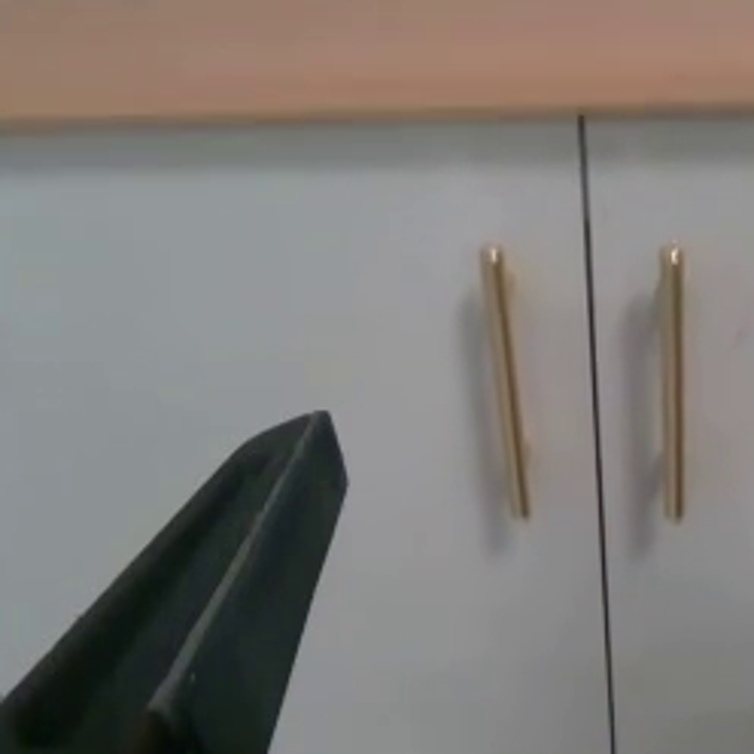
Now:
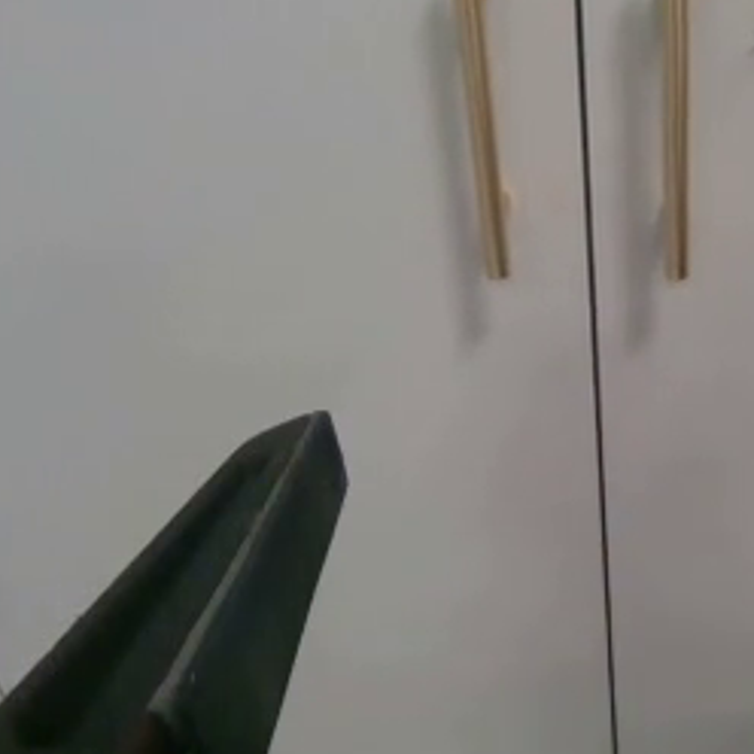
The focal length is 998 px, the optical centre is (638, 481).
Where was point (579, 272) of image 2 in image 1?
[589, 501]
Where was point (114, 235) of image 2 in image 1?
[186, 473]
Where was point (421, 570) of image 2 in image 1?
[446, 727]
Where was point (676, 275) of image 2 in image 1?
[674, 514]
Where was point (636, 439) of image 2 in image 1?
[639, 627]
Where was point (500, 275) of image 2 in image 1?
[521, 513]
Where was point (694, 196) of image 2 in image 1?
[689, 444]
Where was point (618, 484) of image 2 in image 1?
[622, 662]
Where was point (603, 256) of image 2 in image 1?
[610, 489]
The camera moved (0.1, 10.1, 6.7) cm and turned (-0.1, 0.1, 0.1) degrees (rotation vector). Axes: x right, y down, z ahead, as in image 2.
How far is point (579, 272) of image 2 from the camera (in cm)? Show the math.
In image 1: (589, 501)
Lens distortion: small
With the camera's turn undone = (589, 501) rotated by (0.1, -0.1, -0.1) degrees = (587, 499)
Shift in y = 499 − 272 = 227 px
Pixels from centre = 499 − 481 = 18 px
Depth = (focal length × move down − pixels from centre × move ahead) / shift = (998 × 10.1 − 18 × 6.7) / 227 = (10079.8 − 120.6) / 227 = 9959.2 / 227 = 43.9 cm
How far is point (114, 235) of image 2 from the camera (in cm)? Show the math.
In image 1: (186, 473)
Lens distortion: small
With the camera's turn undone = (186, 473) rotated by (0.1, -0.1, -0.1) degrees = (184, 472)
Shift in y = 472 − 235 = 237 px
Pixels from centre = 472 − 481 = -9 px
Depth = (focal length × move down − pixels from centre × move ahead) / shift = (998 × 10.1 − (-9) × 6.7) / 237 = (10079.8 − (-60.3)) / 237 = 10140.1 / 237 = 42.8 cm
